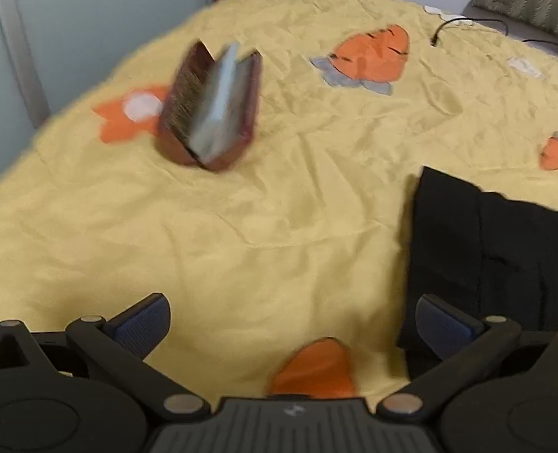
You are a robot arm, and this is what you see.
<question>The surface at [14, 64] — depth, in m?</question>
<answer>0.426 m.</answer>
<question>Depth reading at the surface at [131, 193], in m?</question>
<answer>0.256 m.</answer>
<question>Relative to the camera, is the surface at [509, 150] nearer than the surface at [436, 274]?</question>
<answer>No.</answer>
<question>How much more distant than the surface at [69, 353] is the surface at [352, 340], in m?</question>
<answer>0.119 m.</answer>
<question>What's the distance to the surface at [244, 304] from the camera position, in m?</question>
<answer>0.214 m.</answer>
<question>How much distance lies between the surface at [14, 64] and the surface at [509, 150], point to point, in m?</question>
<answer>0.678 m.</answer>
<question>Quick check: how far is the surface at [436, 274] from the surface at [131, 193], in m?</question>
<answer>0.220 m.</answer>
